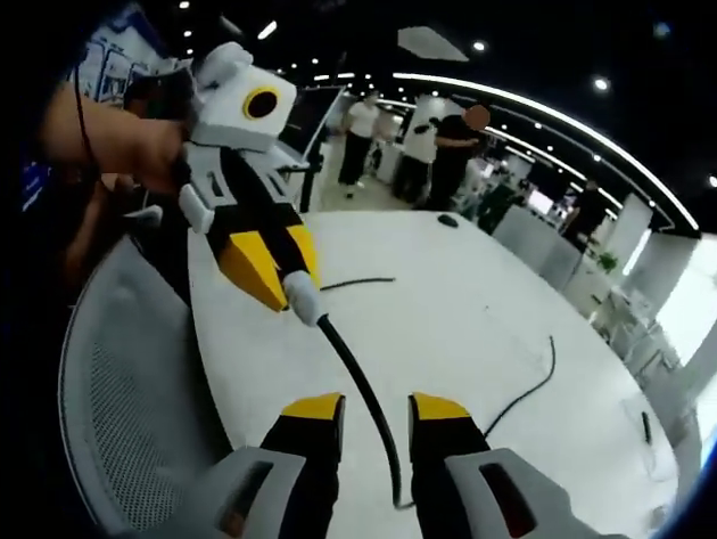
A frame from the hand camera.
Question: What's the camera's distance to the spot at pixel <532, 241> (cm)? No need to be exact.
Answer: 92

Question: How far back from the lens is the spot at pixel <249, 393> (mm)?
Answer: 248

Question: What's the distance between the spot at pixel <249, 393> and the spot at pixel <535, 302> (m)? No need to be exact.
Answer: 0.83

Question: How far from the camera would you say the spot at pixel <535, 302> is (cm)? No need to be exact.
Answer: 65

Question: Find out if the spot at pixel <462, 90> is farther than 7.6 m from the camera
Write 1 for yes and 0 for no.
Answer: 0

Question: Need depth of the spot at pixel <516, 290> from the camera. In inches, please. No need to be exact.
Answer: 27

